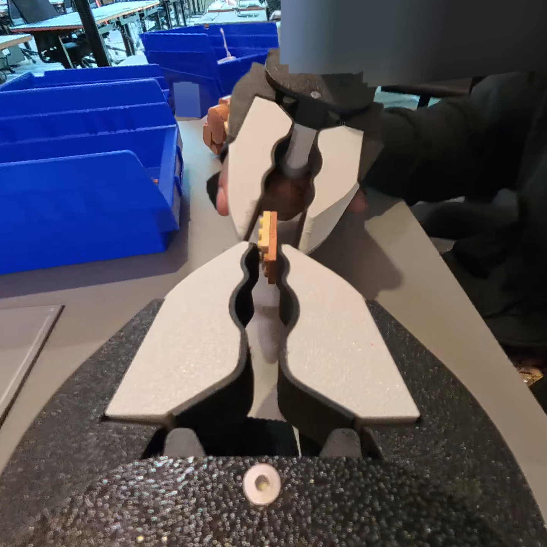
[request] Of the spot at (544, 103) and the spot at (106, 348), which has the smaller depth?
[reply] the spot at (106, 348)
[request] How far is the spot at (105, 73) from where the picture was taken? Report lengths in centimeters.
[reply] 64.2 cm
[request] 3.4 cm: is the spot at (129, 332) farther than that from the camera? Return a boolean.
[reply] true
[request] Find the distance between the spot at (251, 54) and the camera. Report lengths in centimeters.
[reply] 81.7 cm
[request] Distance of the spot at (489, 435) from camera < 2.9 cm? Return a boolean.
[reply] false
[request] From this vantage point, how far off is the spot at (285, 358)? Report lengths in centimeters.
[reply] 7.5 cm
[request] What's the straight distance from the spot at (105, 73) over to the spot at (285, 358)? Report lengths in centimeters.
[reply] 80.3 cm
